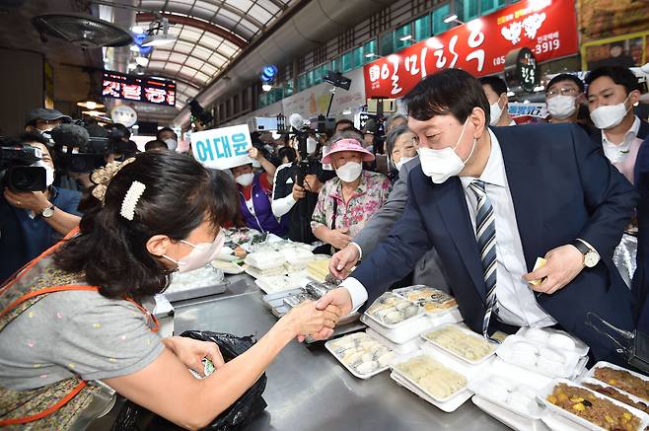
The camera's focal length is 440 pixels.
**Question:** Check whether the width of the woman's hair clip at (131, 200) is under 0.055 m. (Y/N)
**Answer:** Y

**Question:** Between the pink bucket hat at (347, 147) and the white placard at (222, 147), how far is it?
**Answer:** 0.86 m

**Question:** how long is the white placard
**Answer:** 0.36 m

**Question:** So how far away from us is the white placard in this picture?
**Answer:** 2.61 m

